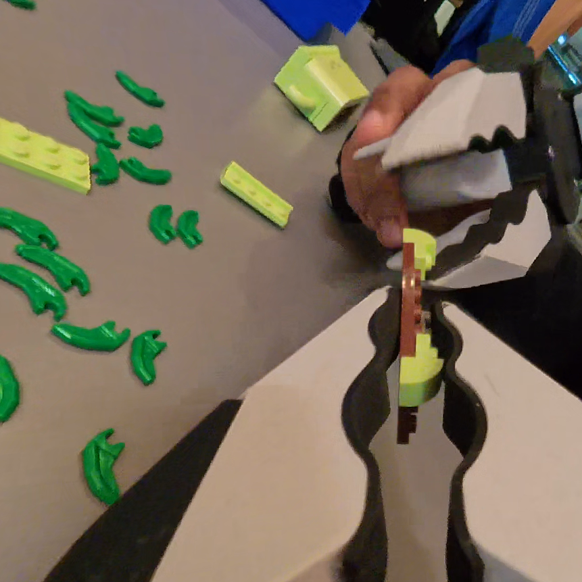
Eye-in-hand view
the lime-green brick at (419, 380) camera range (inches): 5
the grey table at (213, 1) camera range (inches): 15
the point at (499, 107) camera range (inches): 8
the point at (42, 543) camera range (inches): 5
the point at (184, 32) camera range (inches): 13
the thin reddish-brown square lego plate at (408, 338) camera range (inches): 5
